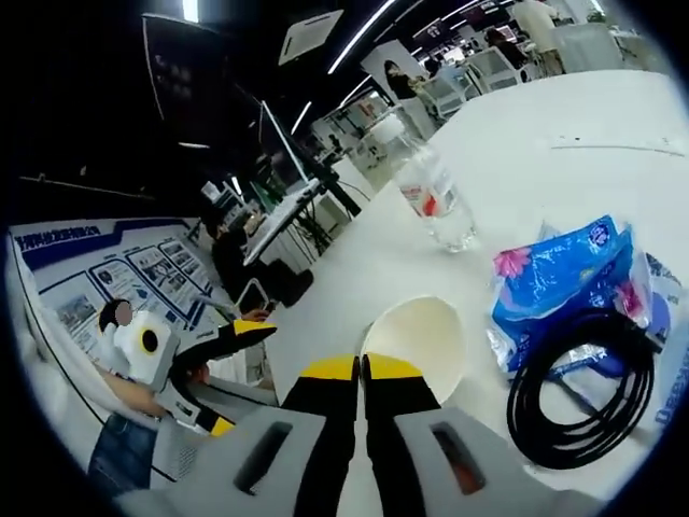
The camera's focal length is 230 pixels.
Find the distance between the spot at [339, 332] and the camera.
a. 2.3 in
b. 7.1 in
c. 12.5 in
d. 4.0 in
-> c
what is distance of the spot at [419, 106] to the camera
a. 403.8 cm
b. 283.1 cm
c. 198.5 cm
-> b
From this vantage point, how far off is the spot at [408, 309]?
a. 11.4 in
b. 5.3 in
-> b
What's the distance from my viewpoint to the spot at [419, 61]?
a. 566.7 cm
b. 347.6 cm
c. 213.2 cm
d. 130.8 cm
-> b
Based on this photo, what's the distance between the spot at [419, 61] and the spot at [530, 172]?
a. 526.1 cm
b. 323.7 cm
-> a
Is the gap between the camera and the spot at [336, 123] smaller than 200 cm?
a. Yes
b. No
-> b
